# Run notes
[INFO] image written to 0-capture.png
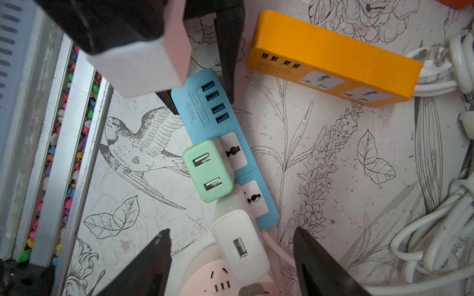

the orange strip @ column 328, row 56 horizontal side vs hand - Right.
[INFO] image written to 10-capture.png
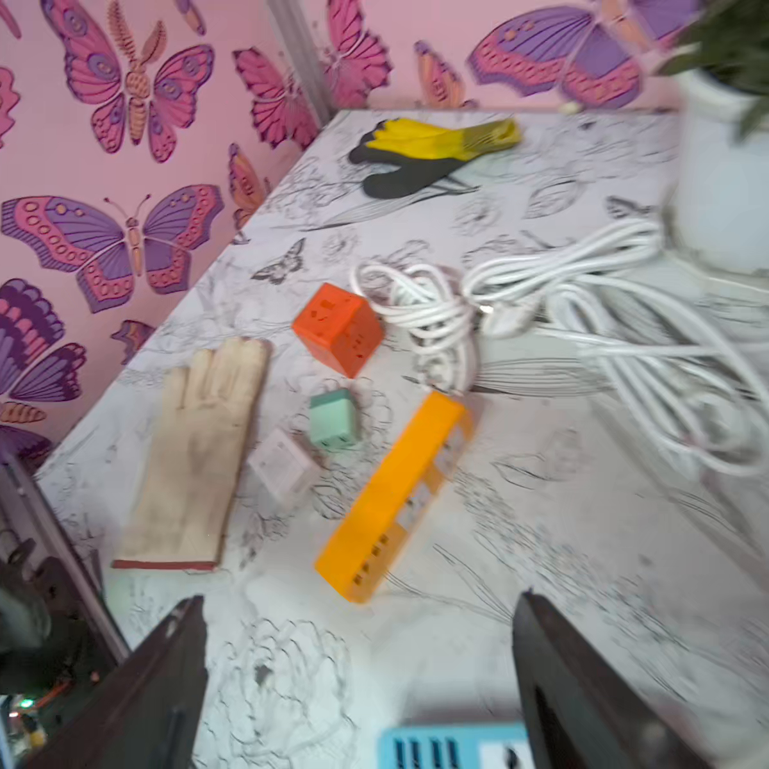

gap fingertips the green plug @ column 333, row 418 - 0.309 metres.
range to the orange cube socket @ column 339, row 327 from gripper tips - 0.329 metres.
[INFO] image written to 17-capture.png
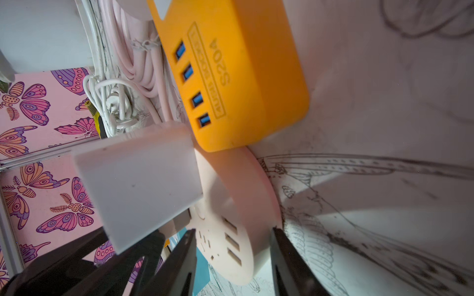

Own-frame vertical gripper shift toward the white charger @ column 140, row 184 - Up.
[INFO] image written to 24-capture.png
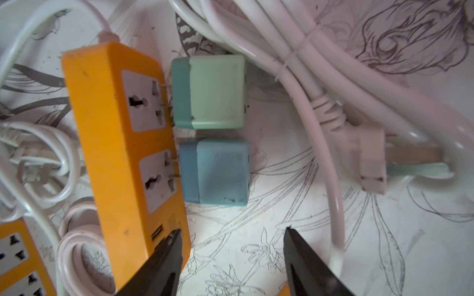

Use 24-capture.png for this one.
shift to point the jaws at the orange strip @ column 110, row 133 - 0.068 metres left, then 0.052 metres up.
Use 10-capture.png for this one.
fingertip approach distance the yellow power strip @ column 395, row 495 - 0.185 metres.
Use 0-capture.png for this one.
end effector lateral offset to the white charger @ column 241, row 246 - 0.005 metres right.
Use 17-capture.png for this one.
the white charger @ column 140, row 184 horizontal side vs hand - Left.
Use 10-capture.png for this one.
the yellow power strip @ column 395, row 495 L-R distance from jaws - 0.024 metres right.
